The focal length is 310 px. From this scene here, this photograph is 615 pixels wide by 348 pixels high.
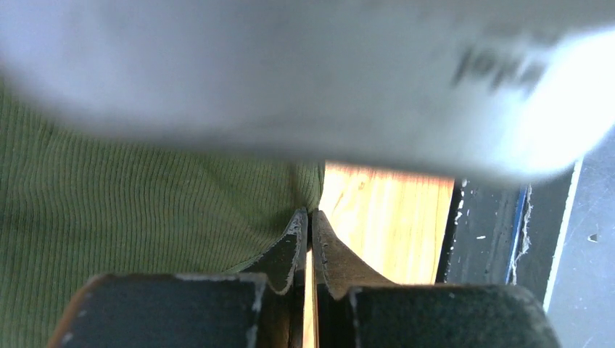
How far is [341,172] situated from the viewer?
18.3 centimetres

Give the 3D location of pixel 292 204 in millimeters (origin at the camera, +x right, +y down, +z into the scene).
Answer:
(-11, 14, 165)

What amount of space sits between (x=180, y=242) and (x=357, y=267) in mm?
103

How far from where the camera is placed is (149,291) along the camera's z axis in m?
0.033

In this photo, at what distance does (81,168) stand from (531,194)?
29.1cm

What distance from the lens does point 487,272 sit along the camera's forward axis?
0.244m

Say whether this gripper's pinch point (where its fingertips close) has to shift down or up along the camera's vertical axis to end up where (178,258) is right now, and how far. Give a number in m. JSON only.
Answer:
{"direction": "down", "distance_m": 0.022}

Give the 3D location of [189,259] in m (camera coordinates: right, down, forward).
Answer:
(-0.061, 0.041, 0.154)

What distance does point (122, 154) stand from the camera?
137 mm

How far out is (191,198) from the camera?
149mm

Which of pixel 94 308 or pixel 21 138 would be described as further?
pixel 21 138

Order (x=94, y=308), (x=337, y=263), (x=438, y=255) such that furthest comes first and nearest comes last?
(x=438, y=255) → (x=337, y=263) → (x=94, y=308)

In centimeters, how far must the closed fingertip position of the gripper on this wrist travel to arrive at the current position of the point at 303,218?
2.2

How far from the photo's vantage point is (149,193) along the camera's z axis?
14.2 centimetres

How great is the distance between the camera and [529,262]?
0.844 ft

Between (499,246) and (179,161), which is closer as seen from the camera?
(179,161)

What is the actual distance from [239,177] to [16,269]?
10.0cm

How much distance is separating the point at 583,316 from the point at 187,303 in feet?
1.347

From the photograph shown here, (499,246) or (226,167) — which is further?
(499,246)

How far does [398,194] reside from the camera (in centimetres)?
20.1

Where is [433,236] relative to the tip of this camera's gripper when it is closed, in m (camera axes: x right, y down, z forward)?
(0.085, 0.024, 0.069)

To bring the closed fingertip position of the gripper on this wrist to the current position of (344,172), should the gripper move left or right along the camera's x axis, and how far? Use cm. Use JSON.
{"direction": "right", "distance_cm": 2.0}

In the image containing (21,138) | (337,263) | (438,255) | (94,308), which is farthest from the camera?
(438,255)

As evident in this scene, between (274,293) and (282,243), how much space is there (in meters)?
0.060

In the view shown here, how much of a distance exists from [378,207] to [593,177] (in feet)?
0.717

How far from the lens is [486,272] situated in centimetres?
24.3

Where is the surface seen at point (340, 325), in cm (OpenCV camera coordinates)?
(0.4, 2.3, 4.8)
